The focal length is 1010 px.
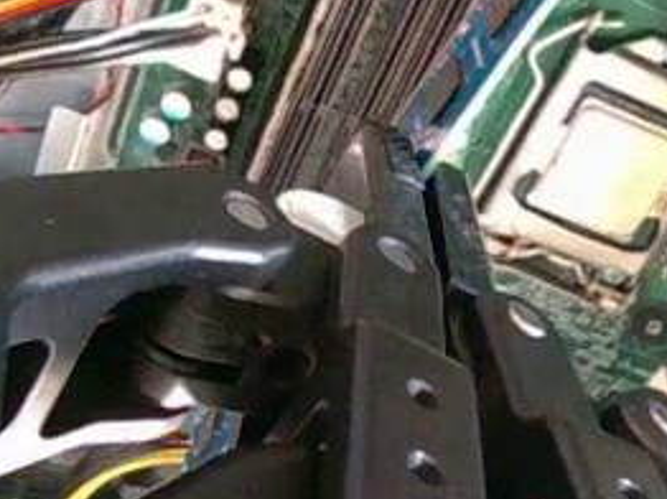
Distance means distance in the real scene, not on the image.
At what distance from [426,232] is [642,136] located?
0.129m

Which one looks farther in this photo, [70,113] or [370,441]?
[70,113]

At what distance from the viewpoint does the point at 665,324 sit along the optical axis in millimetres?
284

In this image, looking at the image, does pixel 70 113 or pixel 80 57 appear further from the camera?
pixel 70 113

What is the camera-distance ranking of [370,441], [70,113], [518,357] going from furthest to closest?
1. [70,113]
2. [518,357]
3. [370,441]

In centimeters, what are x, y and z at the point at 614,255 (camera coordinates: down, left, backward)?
(0.2, -7.5, -27.0)

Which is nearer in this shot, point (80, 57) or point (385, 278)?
point (385, 278)

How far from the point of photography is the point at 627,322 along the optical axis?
28.6 centimetres

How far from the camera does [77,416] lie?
10.7 centimetres

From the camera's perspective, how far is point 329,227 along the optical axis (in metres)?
0.139

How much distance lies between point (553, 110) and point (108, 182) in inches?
6.44

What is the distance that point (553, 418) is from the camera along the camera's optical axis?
4.07 inches

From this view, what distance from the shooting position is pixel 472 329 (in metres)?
0.126

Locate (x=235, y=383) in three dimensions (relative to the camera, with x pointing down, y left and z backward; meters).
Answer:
(0.016, 0.011, -0.117)

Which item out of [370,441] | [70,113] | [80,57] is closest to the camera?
[370,441]

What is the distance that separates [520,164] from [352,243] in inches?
5.61

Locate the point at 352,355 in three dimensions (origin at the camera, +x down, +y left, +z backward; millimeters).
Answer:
(10, -2, -99)

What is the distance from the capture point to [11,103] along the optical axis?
0.935 feet

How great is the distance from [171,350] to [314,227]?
30mm

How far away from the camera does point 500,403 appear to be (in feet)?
0.367

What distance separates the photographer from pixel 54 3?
20.1 cm

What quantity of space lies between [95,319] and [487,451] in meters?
0.045
